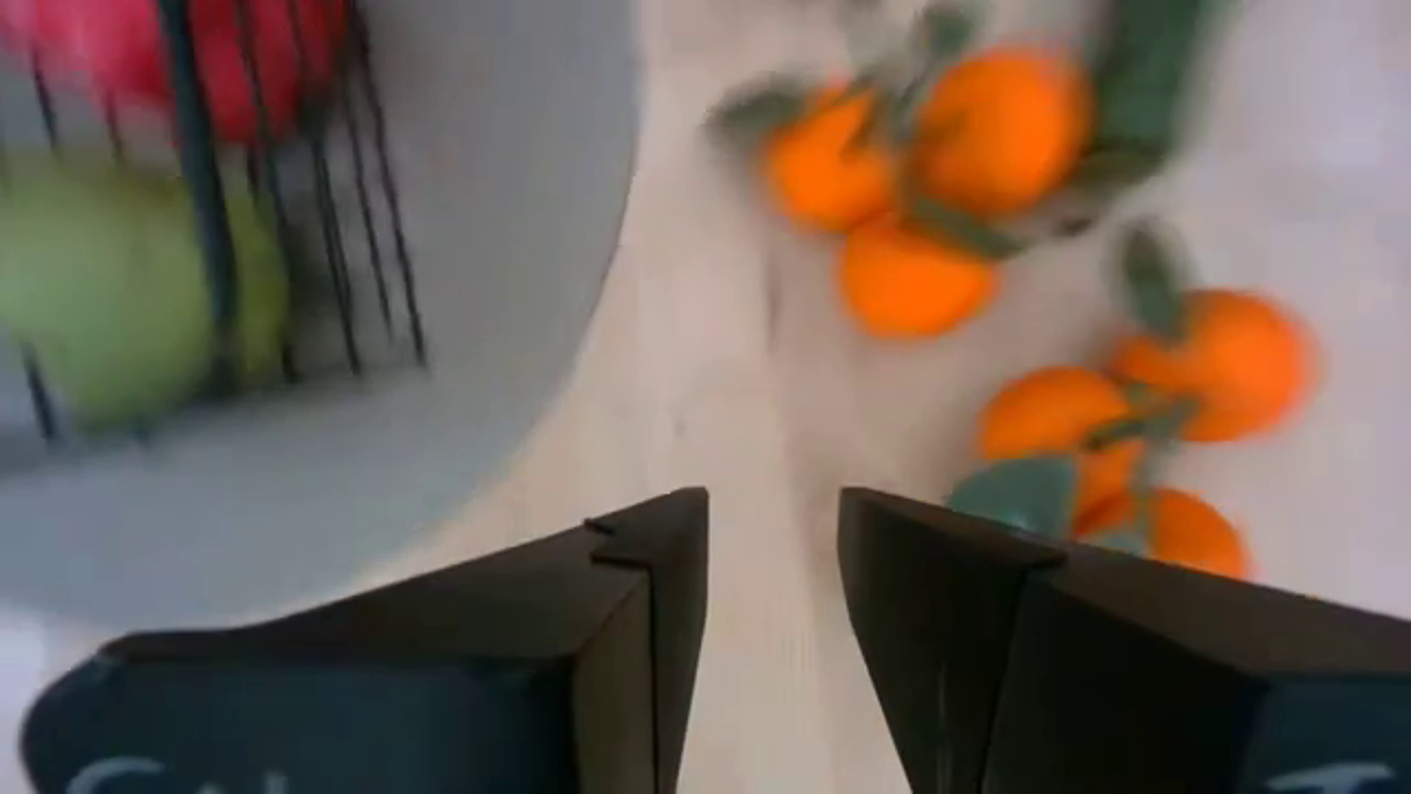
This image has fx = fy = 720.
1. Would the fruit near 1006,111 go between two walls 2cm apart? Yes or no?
No
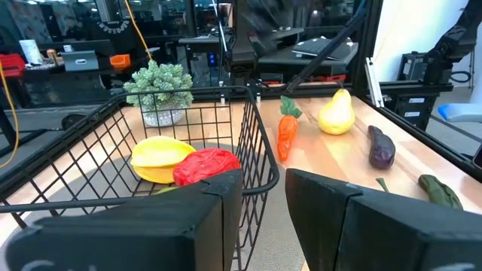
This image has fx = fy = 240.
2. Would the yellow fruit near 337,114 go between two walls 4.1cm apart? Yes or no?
No
